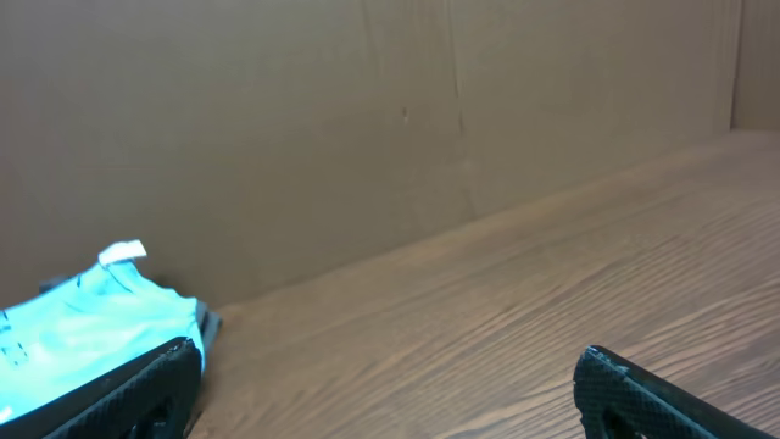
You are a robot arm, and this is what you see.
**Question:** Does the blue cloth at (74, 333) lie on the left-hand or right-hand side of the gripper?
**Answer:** left

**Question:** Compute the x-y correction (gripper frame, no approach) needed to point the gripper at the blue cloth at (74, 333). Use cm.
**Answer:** 31.7 cm to the left / 20.2 cm down

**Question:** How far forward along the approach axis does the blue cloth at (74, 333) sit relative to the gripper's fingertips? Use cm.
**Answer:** 23.1 cm

